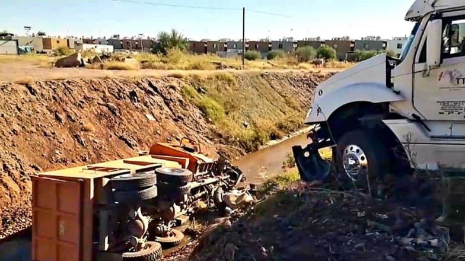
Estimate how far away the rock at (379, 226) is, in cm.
580.5
